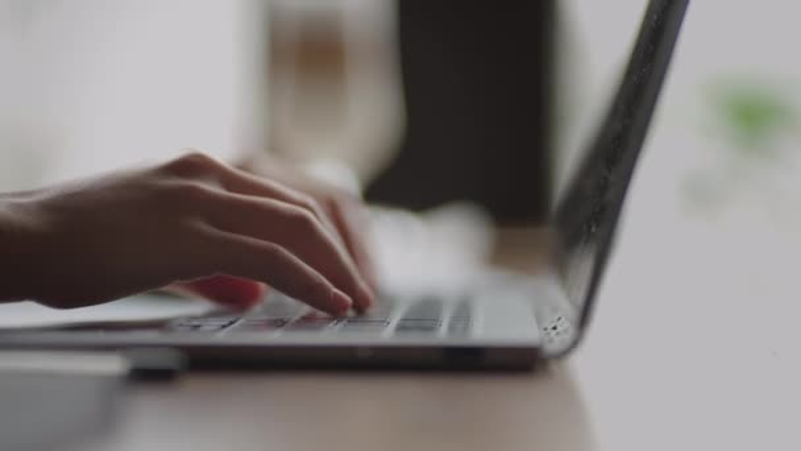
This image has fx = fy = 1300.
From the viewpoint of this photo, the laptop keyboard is 482 millimetres away.
